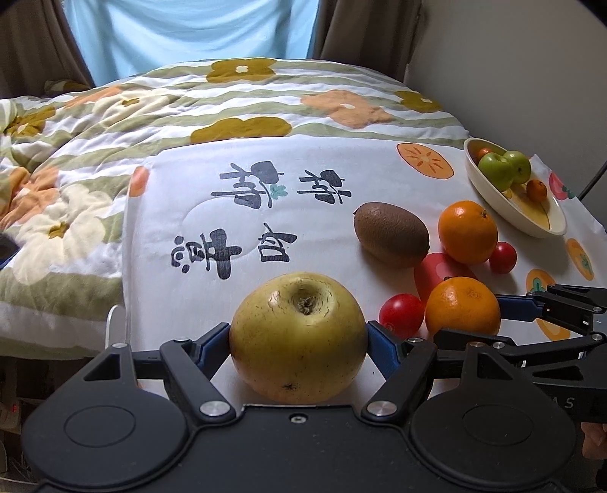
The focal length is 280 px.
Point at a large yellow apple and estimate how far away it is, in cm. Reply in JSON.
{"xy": [297, 336], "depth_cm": 11.3}
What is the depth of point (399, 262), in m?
0.208
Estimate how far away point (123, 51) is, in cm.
90.0
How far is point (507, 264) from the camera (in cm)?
22.1
